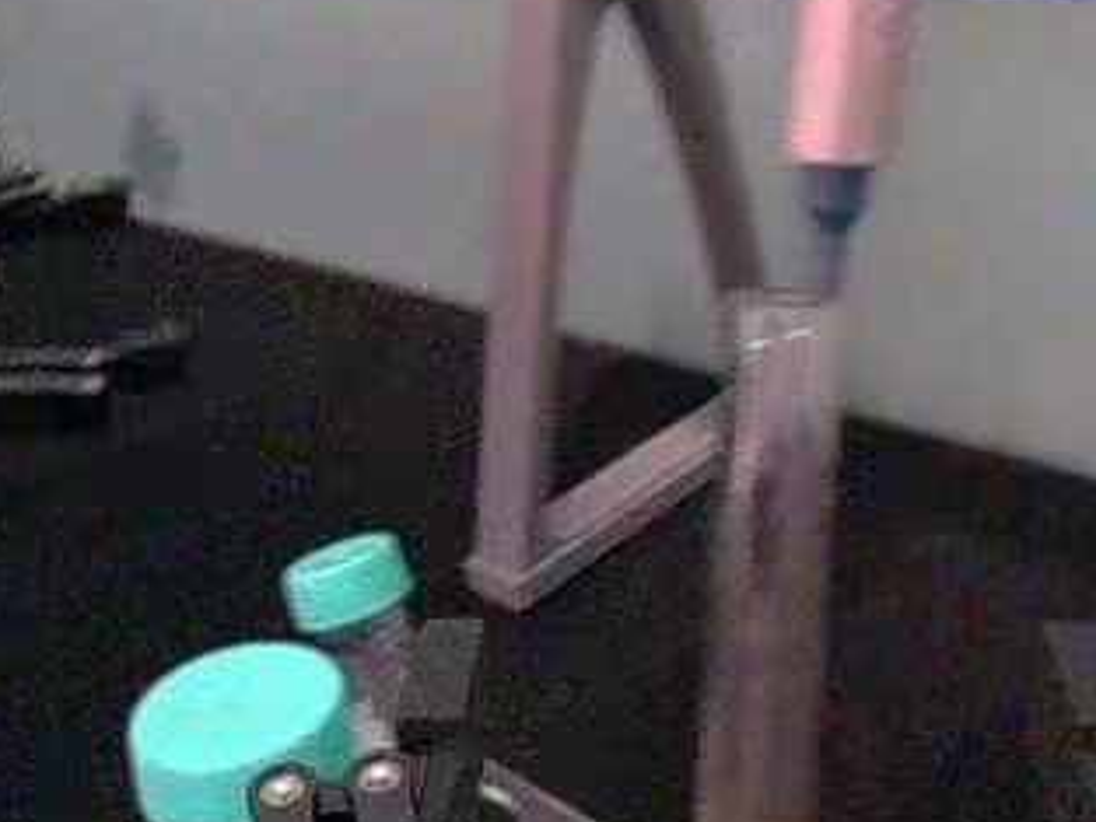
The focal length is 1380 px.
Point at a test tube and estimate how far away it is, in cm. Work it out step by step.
Location: (751, 806)
Edges: (709, 615), (824, 622)
Size in pixels = sqrt((824 - 709)^2 + (622 - 615)^2) = 115 px
Real size: about 1.8 cm
Depth = focal length * real size / size in pixels = 1380 * 1.8 / 115 = 21.6 cm
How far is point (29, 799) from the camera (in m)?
0.38
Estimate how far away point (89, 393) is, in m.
0.38
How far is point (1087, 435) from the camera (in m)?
0.51
